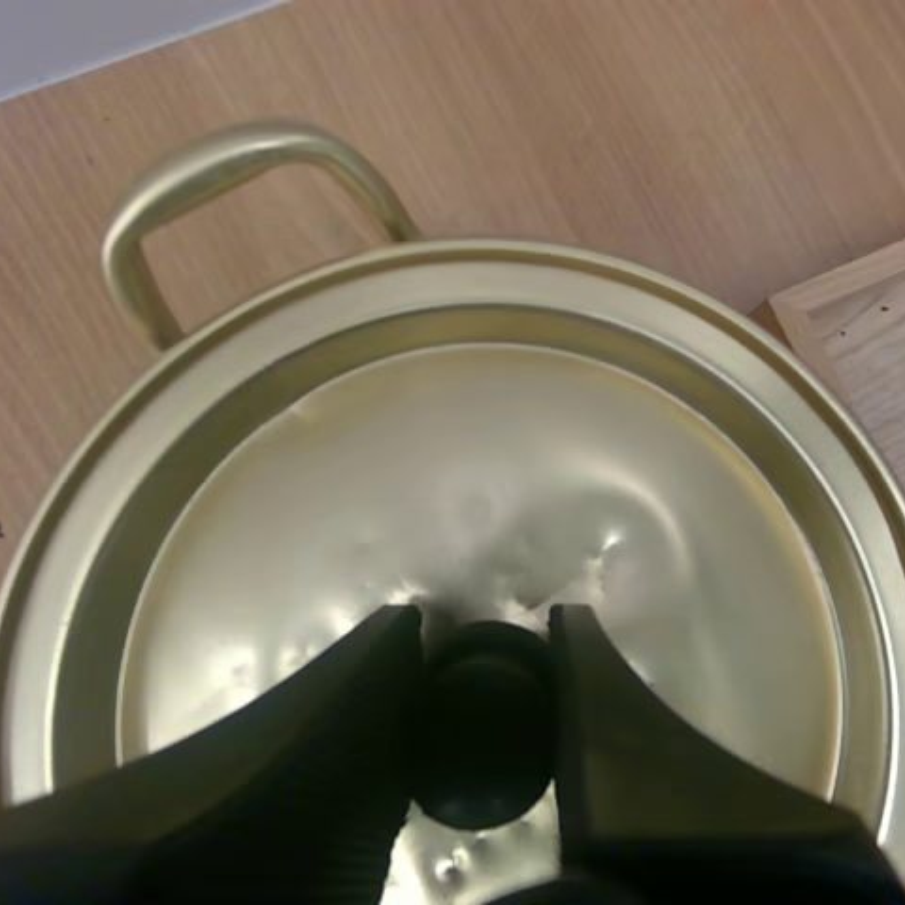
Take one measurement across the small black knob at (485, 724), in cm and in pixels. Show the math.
Physical size ≈ 3.2 cm
Edge pixels: (479, 832), (491, 623)
Size in pixels = √((491 - 479)² + (832 - 623)²) = 209 px
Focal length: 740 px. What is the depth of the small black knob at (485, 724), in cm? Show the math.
Distance from the camera = focal length · physical size / size in pixels = 740 · 3.2 / 209 = 11.3 cm
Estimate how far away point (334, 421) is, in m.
0.139
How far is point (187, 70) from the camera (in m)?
0.215
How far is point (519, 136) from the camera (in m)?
0.222
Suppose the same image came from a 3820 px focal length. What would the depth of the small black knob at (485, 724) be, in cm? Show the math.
Distance from the camera = focal length · physical size / size in pixels = 3820 · 3.2 / 209 = 58.5 cm
